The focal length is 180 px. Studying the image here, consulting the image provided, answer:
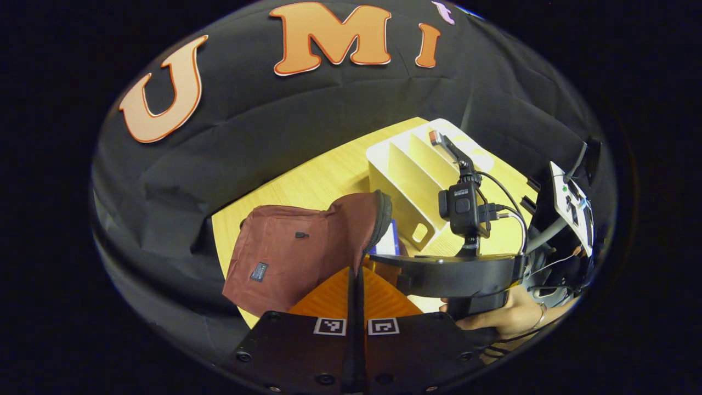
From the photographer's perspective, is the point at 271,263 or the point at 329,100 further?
the point at 329,100

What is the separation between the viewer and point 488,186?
0.492 meters

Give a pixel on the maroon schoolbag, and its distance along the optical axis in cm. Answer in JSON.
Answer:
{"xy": [285, 258], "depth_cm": 34.6}

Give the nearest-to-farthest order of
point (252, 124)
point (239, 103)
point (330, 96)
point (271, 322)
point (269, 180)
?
point (271, 322) < point (239, 103) < point (252, 124) < point (330, 96) < point (269, 180)

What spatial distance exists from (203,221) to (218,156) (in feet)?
1.038

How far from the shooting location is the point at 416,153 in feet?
1.500

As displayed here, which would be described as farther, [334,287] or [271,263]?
[271,263]

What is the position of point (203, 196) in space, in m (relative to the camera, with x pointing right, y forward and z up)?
(-0.490, 0.433, 0.017)

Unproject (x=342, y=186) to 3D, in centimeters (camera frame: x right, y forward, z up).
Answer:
(-2.7, 55.7, 5.2)

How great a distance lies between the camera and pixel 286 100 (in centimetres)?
37.3

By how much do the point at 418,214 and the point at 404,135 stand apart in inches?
9.73

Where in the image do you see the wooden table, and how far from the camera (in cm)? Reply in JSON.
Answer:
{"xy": [307, 186], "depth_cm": 56.7}

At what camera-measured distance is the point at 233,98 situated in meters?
0.277

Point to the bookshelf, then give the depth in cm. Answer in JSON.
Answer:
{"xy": [412, 169], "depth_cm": 39.5}

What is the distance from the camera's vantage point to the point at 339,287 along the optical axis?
0.349 feet

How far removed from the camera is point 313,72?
0.333 meters

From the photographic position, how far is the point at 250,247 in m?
0.350

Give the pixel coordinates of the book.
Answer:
[389, 243]

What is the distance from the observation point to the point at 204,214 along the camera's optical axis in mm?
480

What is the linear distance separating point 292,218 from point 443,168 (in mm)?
408

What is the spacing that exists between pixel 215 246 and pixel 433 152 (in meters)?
0.754
